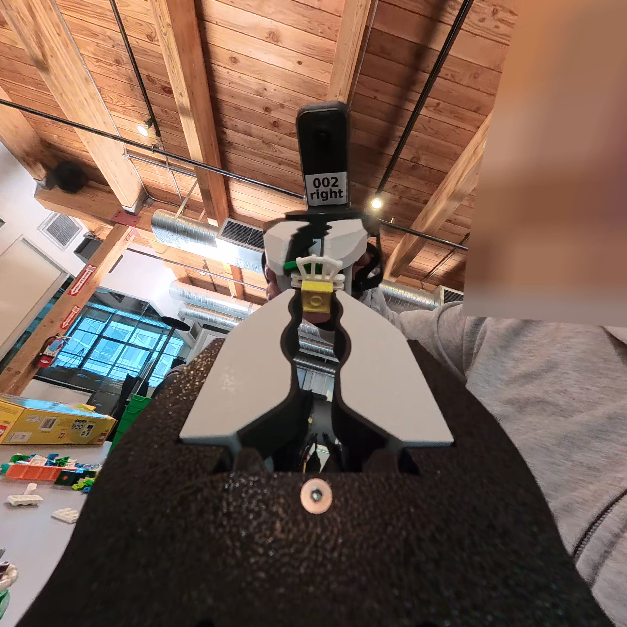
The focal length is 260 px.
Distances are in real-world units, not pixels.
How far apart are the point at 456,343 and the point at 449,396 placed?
34.7cm

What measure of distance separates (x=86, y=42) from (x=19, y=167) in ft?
6.848

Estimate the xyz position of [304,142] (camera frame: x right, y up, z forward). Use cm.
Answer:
(-0.7, 14.6, 22.4)

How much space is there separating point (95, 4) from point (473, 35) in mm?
2834

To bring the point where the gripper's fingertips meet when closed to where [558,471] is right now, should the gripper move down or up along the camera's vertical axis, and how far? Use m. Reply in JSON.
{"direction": "down", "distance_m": 0.110}

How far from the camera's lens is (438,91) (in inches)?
79.66

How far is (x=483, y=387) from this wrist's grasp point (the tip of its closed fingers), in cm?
24.7

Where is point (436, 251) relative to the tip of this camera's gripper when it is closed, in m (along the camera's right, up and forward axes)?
(1.599, 0.802, 3.288)

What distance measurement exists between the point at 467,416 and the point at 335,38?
2726mm

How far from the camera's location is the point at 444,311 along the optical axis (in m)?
0.427

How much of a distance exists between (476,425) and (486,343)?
1.007 feet

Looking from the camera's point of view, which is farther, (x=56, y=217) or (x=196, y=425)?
(x=56, y=217)

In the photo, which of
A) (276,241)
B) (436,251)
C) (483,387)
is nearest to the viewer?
(276,241)

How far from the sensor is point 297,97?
2.276 meters

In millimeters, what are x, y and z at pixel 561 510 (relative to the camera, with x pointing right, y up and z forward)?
(141, -113, 150)

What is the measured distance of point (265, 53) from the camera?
206.6cm

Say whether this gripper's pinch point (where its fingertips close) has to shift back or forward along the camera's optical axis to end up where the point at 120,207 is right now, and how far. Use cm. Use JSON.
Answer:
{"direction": "forward", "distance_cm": 355.8}

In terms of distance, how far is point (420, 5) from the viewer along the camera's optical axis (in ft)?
5.494

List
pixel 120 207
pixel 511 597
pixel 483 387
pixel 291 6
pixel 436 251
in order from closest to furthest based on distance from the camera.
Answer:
pixel 511 597
pixel 483 387
pixel 291 6
pixel 436 251
pixel 120 207

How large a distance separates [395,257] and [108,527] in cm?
362.3

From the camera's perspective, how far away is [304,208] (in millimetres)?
3304

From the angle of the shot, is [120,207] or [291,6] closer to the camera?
[291,6]

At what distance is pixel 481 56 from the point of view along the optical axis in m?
1.804

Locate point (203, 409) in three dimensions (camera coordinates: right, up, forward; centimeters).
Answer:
(-2.9, -2.5, 6.9)

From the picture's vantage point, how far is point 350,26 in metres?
1.569

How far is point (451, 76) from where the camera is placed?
1934 millimetres

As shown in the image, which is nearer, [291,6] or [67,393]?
[291,6]
